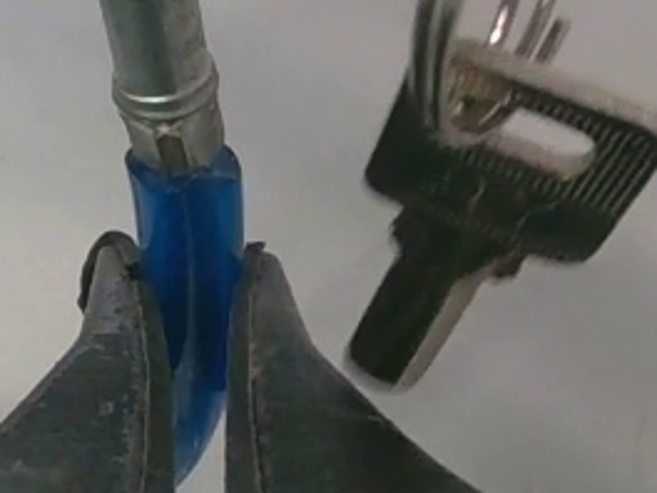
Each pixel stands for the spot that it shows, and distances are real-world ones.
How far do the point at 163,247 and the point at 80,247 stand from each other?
0.172m

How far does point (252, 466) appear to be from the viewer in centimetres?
8.0

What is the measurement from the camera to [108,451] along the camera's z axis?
0.081m

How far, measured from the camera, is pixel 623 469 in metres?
0.252

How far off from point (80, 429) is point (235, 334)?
2.8 cm

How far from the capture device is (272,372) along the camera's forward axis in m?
0.099

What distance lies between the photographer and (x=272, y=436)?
8.5 centimetres

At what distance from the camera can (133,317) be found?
11.2 centimetres

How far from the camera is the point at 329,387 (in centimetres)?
9.7

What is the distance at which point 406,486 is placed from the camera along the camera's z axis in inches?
3.01

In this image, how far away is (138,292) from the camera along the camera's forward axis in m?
0.121

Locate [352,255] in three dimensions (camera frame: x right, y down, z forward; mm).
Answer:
(5, 2, 287)

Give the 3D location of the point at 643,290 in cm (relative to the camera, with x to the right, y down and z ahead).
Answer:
(7.8, 1.0, 28.2)

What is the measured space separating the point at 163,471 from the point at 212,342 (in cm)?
3.1

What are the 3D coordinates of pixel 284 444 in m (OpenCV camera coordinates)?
(-0.004, 0.015, 0.083)
